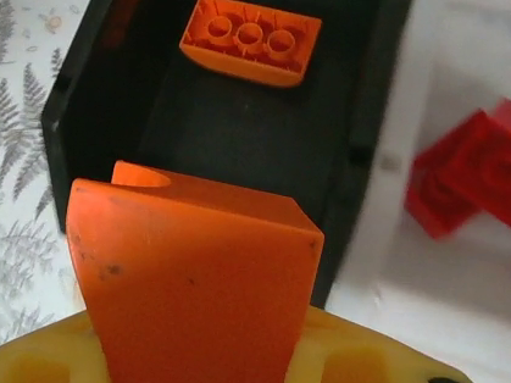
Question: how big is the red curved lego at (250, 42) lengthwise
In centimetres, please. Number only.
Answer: 6.3

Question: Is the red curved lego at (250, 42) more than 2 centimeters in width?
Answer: yes

